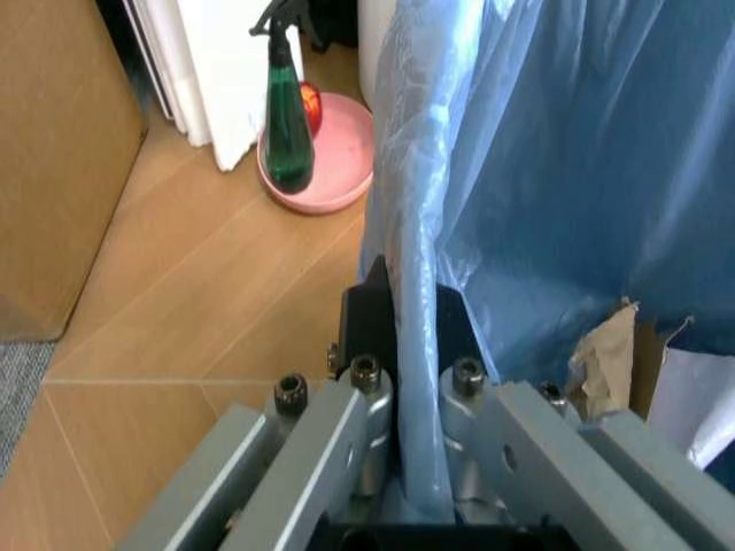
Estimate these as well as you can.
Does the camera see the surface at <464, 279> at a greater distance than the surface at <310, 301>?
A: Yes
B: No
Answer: B
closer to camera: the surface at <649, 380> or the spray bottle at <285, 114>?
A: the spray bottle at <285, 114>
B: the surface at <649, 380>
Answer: B
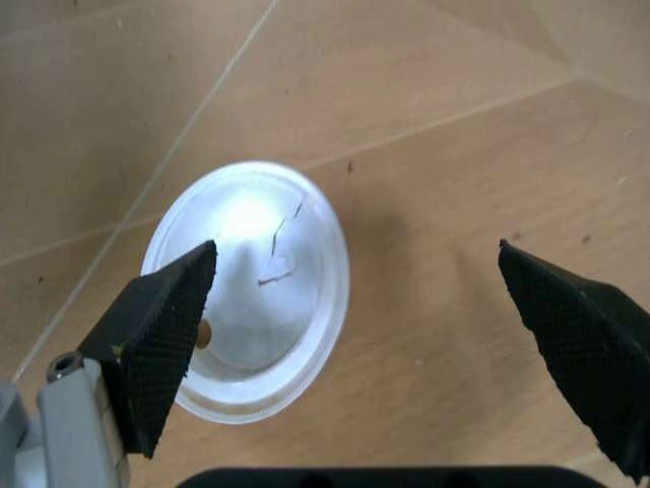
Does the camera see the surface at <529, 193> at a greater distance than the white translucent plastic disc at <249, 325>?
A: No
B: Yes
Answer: B
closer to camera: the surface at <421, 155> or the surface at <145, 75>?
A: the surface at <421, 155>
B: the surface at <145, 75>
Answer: A
